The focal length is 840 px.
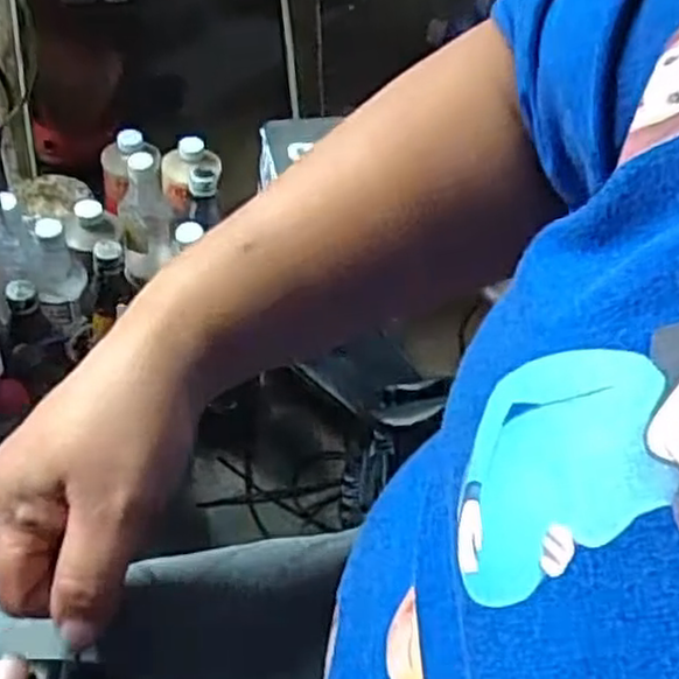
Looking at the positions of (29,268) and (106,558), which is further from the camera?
(29,268)

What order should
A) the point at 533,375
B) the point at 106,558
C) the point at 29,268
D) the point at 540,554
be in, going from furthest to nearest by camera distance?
the point at 29,268
the point at 106,558
the point at 533,375
the point at 540,554

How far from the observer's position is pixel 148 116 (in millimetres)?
1269

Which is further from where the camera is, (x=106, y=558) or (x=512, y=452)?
(x=106, y=558)

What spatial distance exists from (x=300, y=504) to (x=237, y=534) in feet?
0.247

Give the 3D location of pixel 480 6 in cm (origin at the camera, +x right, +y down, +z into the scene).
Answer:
(15.9, -39.2, 104.8)

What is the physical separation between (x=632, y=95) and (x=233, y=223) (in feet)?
0.455

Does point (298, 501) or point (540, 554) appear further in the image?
point (298, 501)

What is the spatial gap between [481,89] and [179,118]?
105.6 cm

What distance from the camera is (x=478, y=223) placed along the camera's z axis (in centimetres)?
32.4

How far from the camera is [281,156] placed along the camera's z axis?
91.0 centimetres

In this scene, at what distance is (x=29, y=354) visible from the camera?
0.776 m

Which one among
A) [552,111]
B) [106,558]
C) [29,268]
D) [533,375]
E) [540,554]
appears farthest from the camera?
[29,268]

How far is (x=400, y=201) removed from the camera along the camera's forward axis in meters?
0.319

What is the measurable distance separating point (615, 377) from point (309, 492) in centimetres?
73.7

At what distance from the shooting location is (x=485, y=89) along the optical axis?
33.0cm

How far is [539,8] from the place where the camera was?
0.318m

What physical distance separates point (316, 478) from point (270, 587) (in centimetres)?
55.9

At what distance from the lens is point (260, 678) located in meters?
0.318

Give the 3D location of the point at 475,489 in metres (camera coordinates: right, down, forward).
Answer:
(0.029, 0.034, 0.190)

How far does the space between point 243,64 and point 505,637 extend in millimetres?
1451

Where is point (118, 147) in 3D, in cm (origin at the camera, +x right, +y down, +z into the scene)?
(-26.7, -22.8, 98.4)

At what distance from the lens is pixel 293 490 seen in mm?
889
